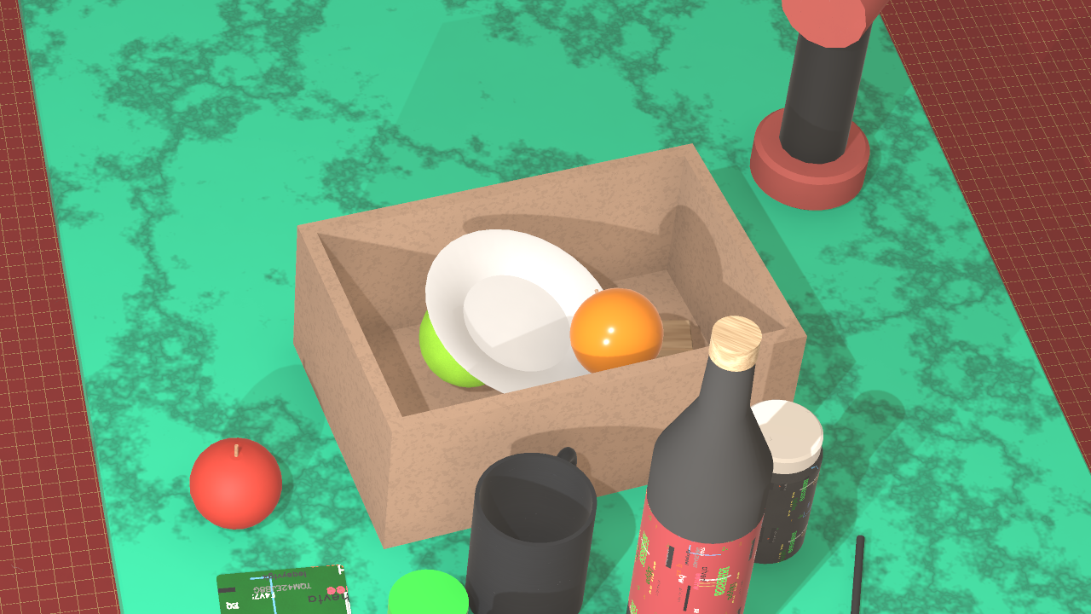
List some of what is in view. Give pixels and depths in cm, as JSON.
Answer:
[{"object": "mug", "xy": [535, 515], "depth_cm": 203.1}]

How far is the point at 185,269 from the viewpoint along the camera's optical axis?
221.5 cm

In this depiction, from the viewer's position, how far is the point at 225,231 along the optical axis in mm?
2246

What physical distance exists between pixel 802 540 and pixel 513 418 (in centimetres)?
22.6

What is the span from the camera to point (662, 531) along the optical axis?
6.199ft

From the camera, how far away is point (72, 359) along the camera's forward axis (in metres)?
3.059

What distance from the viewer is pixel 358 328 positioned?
6.637 ft

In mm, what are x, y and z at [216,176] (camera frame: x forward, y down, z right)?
(2286, -99, -250)

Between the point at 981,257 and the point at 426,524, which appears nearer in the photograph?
the point at 426,524

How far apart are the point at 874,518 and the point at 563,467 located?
249 millimetres

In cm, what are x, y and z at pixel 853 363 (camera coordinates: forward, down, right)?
(220.5, 4.2, 22.6)

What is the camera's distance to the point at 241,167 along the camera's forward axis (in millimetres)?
2295

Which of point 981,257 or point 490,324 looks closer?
point 490,324

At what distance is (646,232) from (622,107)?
0.642ft

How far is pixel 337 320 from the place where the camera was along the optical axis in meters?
2.034

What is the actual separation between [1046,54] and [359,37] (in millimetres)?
1334

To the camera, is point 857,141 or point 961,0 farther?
point 961,0

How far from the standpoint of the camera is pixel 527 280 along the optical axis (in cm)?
211.7
